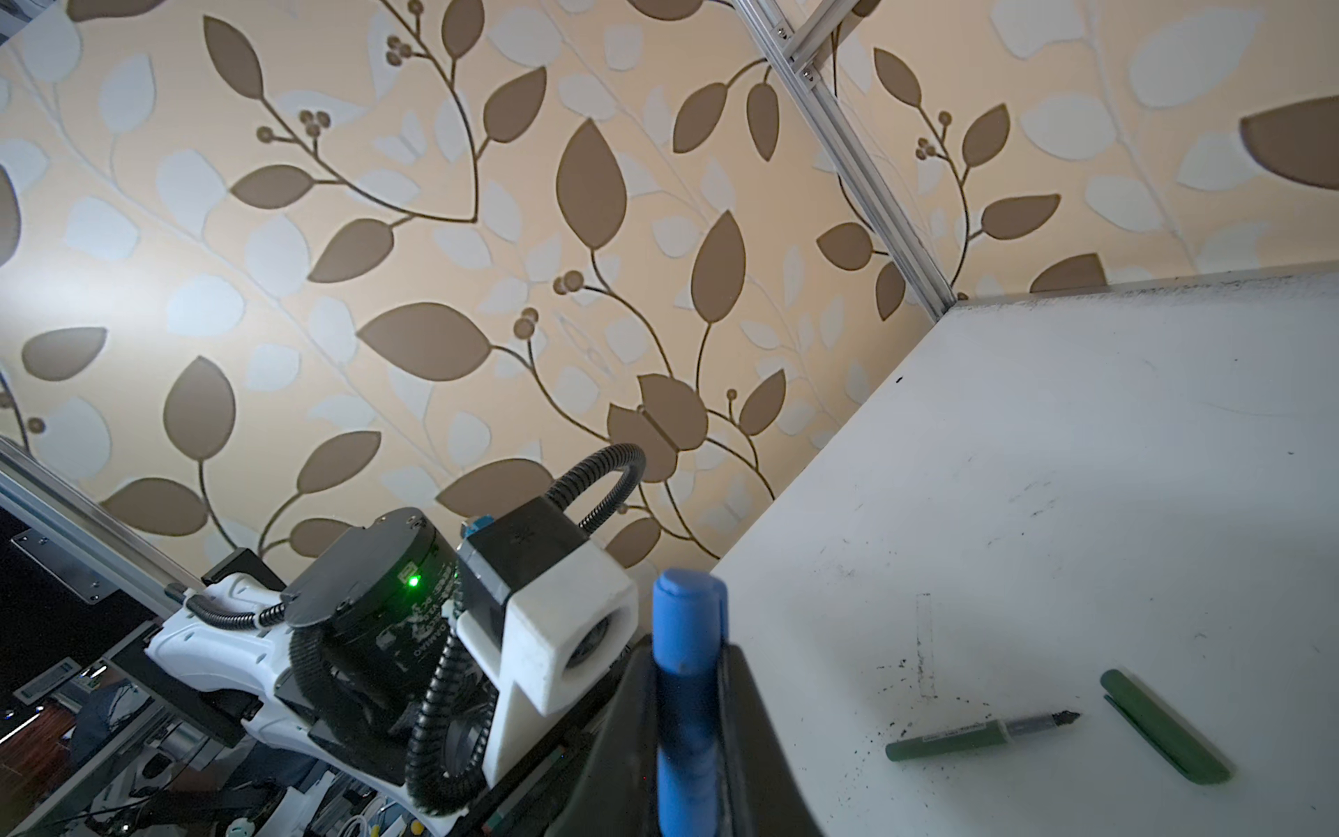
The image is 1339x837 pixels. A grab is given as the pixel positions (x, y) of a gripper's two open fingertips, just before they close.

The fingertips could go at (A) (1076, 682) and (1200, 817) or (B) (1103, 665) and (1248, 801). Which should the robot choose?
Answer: B

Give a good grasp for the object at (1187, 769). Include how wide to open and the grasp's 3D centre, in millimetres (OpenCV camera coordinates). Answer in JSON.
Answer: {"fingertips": [[1091, 659], [1252, 822]], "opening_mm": 87, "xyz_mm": [256, 164, 254]}

